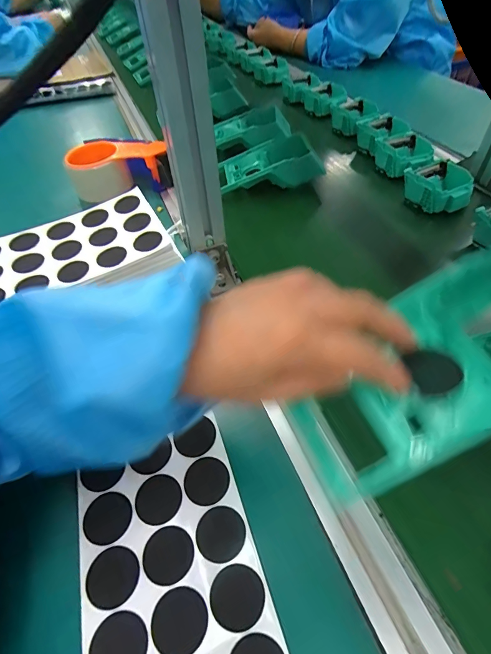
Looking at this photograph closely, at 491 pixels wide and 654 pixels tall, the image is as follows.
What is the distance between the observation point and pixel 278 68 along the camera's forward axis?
0.895m

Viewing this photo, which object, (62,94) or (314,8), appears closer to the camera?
(62,94)

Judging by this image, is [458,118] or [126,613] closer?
[126,613]

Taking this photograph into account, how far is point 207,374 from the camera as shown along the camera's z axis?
0.558 feet

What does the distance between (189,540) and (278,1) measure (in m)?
1.662

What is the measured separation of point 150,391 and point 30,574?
0.204 metres

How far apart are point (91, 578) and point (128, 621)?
0.120 ft

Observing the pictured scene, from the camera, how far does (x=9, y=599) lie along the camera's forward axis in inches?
9.50

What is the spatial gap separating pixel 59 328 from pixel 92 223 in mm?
260

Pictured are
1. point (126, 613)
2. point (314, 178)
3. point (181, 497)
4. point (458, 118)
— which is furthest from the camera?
point (458, 118)

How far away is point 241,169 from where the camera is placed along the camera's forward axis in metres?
0.583

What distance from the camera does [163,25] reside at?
0.913 feet

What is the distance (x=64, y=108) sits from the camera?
0.794m

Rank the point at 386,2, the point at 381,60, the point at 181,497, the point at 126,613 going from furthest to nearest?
the point at 381,60 > the point at 386,2 > the point at 181,497 > the point at 126,613

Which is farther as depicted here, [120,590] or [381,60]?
[381,60]

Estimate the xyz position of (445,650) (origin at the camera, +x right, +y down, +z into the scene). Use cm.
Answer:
(12.4, 20.0, 22.1)

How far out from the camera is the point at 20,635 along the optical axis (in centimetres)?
23.5

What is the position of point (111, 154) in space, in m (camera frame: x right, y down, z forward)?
(-0.203, -0.261, 0.542)

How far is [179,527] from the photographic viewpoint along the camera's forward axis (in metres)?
0.258

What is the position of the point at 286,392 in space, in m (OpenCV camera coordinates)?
(0.022, 0.036, 0.193)

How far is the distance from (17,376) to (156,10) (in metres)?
0.280

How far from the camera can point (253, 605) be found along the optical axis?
22.6cm

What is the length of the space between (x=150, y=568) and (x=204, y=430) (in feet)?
0.327
